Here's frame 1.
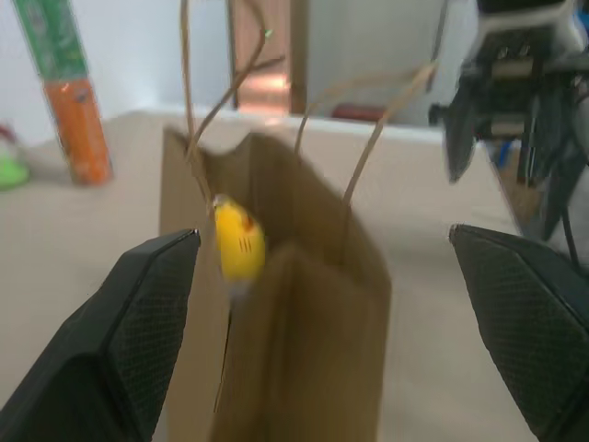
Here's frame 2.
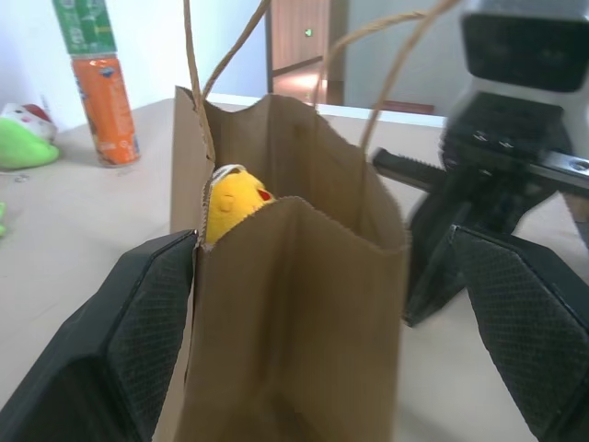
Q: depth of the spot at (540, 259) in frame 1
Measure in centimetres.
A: The distance from the camera to the spot at (540, 259) in frame 1 is 7.2cm.
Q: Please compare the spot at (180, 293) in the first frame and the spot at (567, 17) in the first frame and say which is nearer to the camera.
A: Between the spot at (180, 293) in the first frame and the spot at (567, 17) in the first frame, the one that comes first in depth is the spot at (180, 293) in the first frame.
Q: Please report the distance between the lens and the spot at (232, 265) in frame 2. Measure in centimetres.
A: The camera depth at the spot at (232, 265) in frame 2 is 9.9cm.
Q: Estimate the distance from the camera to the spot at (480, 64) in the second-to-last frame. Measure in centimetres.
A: Seen from the camera, the spot at (480, 64) in the second-to-last frame lies at a depth of 21.5cm.
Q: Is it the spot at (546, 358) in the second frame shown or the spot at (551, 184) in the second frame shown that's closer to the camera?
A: When the spot at (546, 358) in the second frame shown and the spot at (551, 184) in the second frame shown are compared by distance to the camera, the closer is the spot at (546, 358) in the second frame shown.
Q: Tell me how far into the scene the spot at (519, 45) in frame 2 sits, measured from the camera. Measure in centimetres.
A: The photo places the spot at (519, 45) in frame 2 at a depth of 13.5cm.
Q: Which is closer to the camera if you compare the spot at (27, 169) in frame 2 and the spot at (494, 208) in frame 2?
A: Of the spot at (27, 169) in frame 2 and the spot at (494, 208) in frame 2, nearest the camera position is the spot at (494, 208) in frame 2.
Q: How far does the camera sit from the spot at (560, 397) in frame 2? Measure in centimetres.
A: The spot at (560, 397) in frame 2 is at a depth of 6.2cm.
